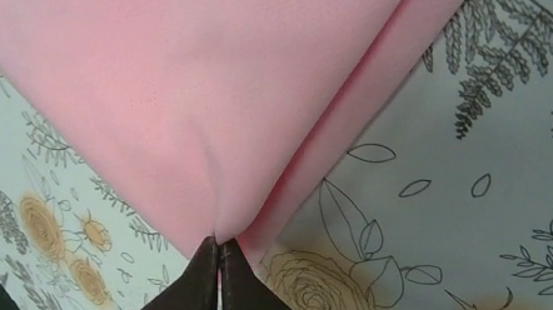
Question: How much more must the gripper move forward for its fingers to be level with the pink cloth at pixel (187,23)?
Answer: approximately 3.6 centimeters

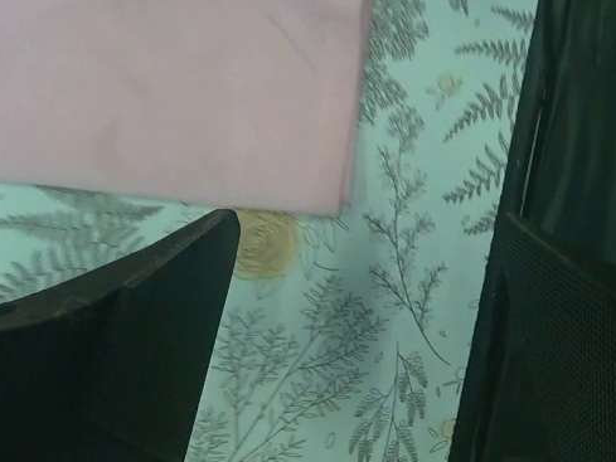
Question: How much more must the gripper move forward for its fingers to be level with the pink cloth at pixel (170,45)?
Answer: approximately 9.9 centimeters

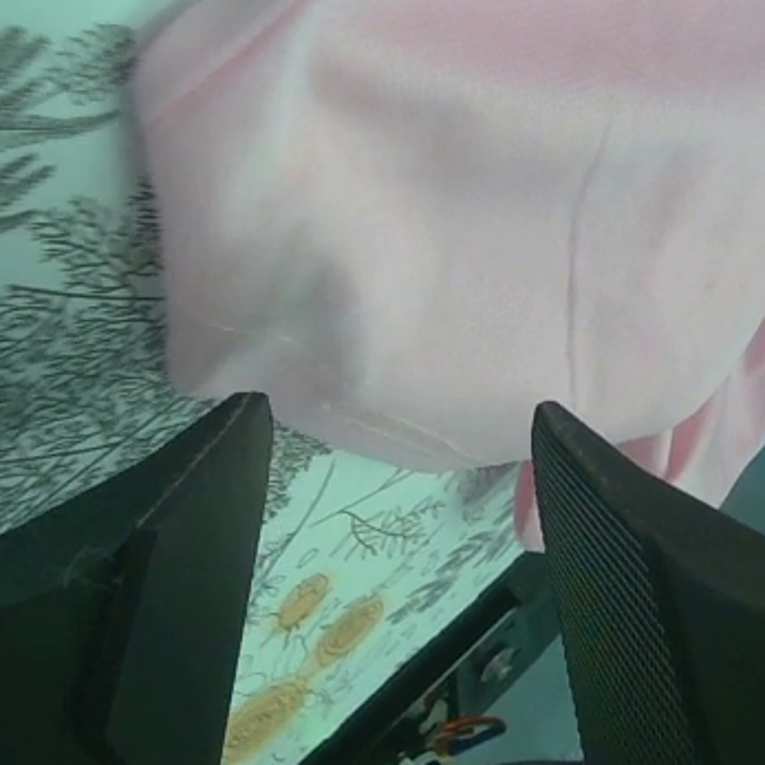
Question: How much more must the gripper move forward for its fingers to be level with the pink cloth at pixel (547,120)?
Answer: approximately 6.1 centimeters

